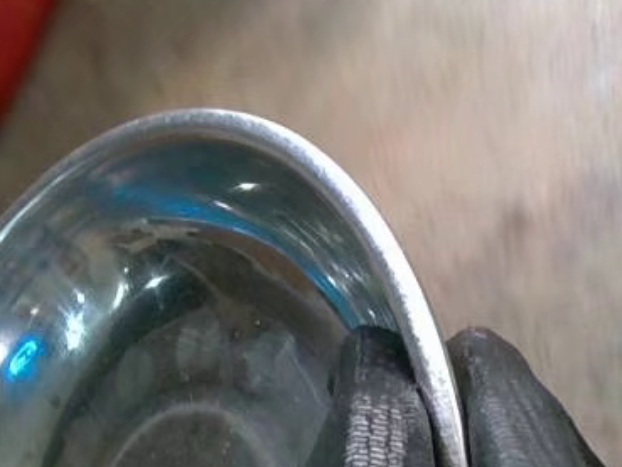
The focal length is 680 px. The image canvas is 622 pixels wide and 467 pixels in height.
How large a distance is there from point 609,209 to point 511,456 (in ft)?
0.277

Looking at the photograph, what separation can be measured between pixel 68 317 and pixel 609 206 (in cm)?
13.1

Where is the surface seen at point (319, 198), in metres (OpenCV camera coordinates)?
(0.002, -0.005, 0.107)

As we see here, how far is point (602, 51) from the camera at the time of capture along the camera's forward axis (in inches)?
5.67

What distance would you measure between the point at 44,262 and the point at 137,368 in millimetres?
34

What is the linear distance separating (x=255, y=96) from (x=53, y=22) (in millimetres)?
236

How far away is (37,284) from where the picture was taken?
17.1 centimetres

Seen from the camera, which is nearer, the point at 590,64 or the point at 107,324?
the point at 590,64

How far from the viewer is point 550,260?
13.6 cm

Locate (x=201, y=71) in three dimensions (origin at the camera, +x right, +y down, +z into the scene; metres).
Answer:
(-0.040, -0.060, 0.264)

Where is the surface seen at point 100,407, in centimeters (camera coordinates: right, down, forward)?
(-5.3, 4.4, 17.4)

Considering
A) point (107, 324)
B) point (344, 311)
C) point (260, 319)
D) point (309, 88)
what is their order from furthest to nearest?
point (309, 88) → point (107, 324) → point (260, 319) → point (344, 311)

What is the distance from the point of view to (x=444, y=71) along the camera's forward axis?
173 mm

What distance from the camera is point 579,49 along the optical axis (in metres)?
0.148

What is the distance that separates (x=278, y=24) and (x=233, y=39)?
0.025 m

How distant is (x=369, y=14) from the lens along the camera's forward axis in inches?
7.99

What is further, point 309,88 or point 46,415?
point 309,88

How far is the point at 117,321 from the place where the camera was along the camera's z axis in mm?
172

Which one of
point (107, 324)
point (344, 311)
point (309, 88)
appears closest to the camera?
point (344, 311)

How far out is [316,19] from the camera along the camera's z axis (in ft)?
0.726

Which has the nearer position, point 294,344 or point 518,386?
point 518,386

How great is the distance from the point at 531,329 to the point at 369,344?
0.062m

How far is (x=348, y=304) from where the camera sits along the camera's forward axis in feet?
0.409
